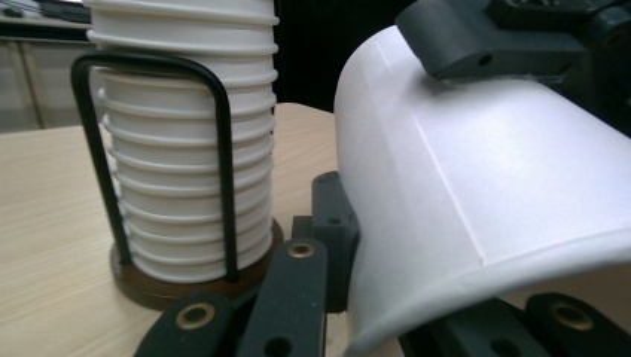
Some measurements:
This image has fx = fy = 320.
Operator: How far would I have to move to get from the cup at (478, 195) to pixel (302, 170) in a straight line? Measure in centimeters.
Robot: 30.8 centimeters.
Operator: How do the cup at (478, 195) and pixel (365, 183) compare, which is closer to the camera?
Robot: The cup at (478, 195).
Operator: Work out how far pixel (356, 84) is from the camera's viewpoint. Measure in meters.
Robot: 0.122 meters.
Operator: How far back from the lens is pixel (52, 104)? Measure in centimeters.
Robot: 128.8 centimeters.
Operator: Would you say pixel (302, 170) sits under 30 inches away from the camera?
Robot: Yes.
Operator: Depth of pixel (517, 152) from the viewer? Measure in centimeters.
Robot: 6.3 centimeters.
